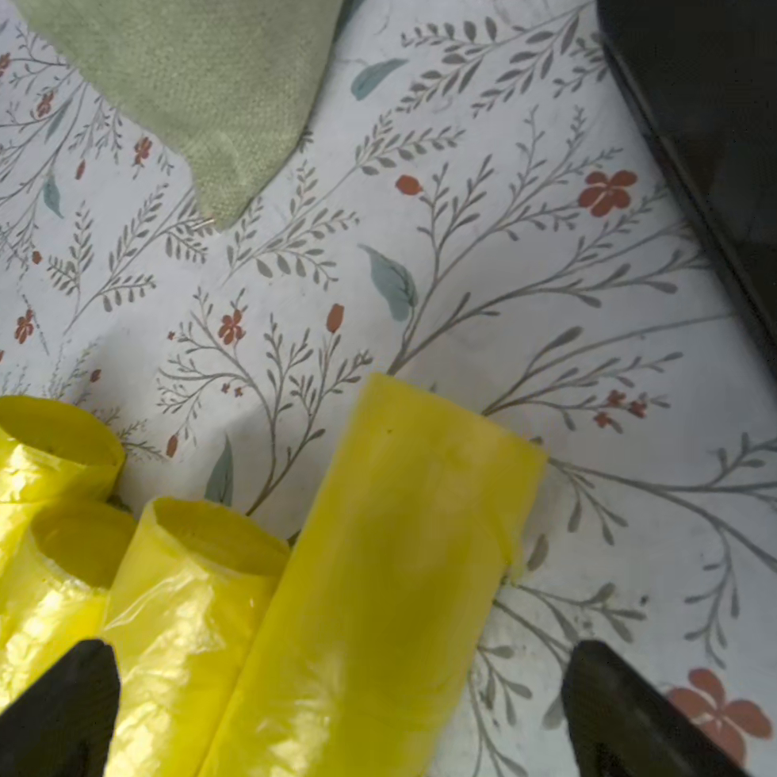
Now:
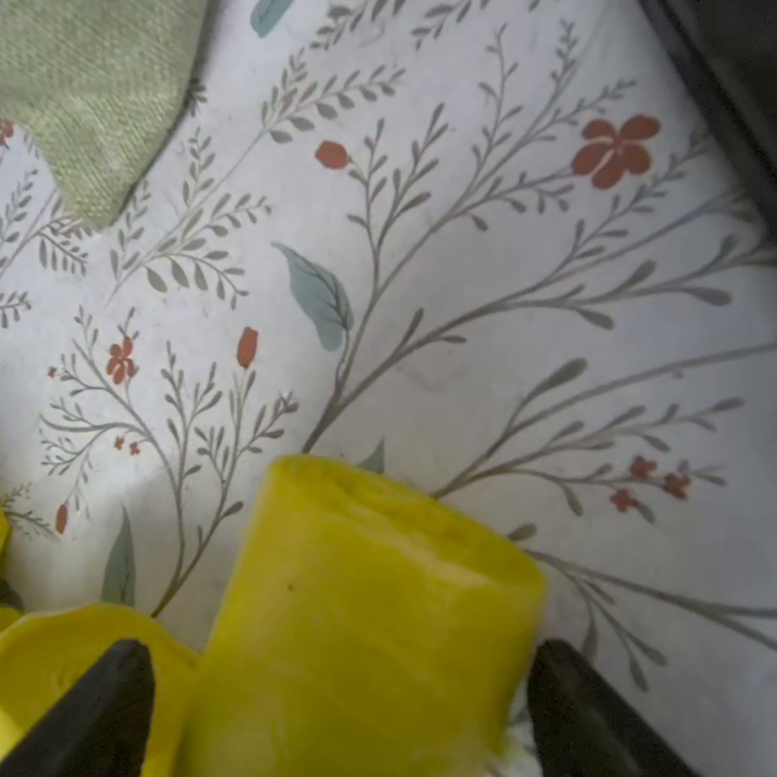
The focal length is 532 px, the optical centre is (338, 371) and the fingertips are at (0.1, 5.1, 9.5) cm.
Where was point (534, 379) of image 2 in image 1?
[546, 340]
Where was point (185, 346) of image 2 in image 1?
[285, 317]
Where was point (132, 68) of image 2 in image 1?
[269, 115]
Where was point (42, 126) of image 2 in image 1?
[193, 151]
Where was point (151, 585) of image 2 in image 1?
[246, 492]
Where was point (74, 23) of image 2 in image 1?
[241, 83]
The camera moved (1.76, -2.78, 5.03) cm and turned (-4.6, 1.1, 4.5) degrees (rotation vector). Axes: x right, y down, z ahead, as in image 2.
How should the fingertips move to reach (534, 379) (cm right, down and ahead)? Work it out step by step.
Same point in image 1: (546, 340)
Lens distortion: small
With the camera's turn undone = (546, 340) rotated by (4.6, -1.1, -4.5) degrees = (531, 281)
Disparity in y = 281 - 379 = -98 px
Pixels from centre = 281 - 371 = -90 px
Depth = (focal length × move down - pixels from centre × move ahead) / disparity = (532 × (-2.78) - (-90) × 5.03) / (-98) = (-1478.96 - (-452.7)) / (-98) = -1026.26 / (-98) = 10.5 cm
Right of the camera = (x - centre x) × depth / focal length = (534 - 338) × 10.5 / 532 = 3.9 cm
Down from the camera = (y - centre y) × depth / focal length = (379 - 371) × 10.5 / 532 = 0.2 cm
From the fingertips = (right, down, depth) - fingertips = (3.9, 0.2, 10.5) - (0.1, 5.1, 9.5) = (3.8, -4.9, 1.0) cm
Between the fingers? no
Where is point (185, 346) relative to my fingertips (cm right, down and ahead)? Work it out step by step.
Same point in image 1: (285, 317)
Lens distortion: small
With the camera's turn undone = (285, 317) rotated by (4.6, -1.1, -4.5) degrees = (268, 278)
Disparity in x = 268 - 185 = 83 px
Pixels from centre = 268 - 338 = -70 px
Depth = (focal length × move right - pixels from centre × move ahead) / disparity = (532 × 1.76 - (-70) × 5.03) / 83 = (936.32 - (-352.1)) / 83 = 1288.42 / 83 = 15.5 cm
Right of the camera = (x - centre x) × depth / focal length = (185 - 338) × 15.5 / 532 = -4.5 cm
Down from the camera = (y - centre y) × depth / focal length = (346 - 371) × 15.5 / 532 = -0.7 cm
From the fingertips = (right, down, depth) - fingertips = (-4.5, -0.7, 15.5) - (0.1, 5.1, 9.5) = (-4.6, -5.8, 6.0) cm
Between the fingers? no
